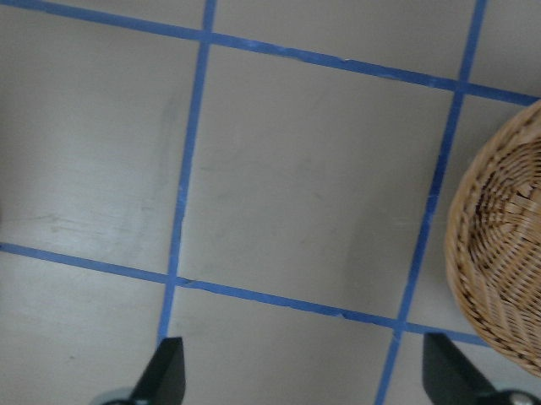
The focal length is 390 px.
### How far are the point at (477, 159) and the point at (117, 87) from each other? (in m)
0.316 metres

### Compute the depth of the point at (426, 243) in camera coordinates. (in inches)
15.0 inches

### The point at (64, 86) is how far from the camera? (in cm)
36.5 centimetres

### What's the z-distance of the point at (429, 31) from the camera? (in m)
0.347 metres

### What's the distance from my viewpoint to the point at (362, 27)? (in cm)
34.8 centimetres

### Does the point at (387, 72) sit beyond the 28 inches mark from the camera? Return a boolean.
False

